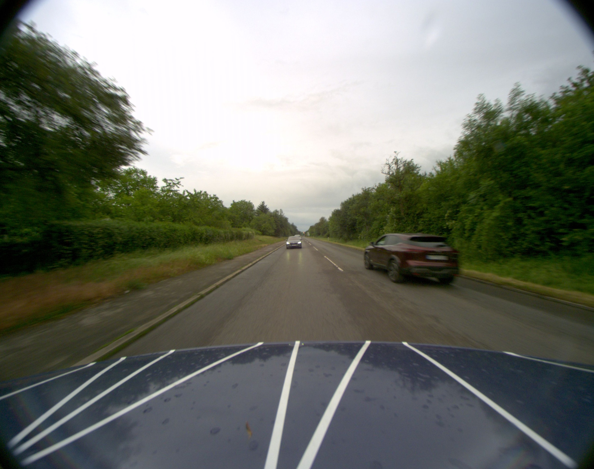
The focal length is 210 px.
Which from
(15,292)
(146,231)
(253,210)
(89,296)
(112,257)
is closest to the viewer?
(89,296)

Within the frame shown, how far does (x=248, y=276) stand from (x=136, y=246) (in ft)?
20.4

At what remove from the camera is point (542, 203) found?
355 inches

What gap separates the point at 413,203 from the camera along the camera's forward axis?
19.2 metres

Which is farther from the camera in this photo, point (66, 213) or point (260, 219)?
point (260, 219)

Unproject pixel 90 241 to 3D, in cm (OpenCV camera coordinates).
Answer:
(-804, 19, 808)

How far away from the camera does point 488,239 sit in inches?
378

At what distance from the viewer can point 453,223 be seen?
13.2 meters

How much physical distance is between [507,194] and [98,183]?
1602 centimetres

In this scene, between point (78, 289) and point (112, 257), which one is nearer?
point (78, 289)

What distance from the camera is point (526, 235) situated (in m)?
9.52

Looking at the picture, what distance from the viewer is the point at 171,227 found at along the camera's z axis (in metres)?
13.3

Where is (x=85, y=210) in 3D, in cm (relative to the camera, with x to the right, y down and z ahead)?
(-1041, -129, 1022)

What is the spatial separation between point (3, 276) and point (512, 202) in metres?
21.2

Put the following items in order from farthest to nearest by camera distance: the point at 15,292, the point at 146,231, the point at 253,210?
the point at 253,210 → the point at 146,231 → the point at 15,292

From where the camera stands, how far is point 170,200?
19.0 m

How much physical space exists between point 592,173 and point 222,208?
3618cm

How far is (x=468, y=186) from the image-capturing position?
1293 cm

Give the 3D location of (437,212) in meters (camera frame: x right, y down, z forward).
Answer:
(9.66, -1.69, 14.42)

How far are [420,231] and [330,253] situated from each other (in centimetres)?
836

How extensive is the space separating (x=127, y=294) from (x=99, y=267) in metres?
3.36

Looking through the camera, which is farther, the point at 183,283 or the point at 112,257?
the point at 112,257

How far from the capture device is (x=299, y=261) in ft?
41.7
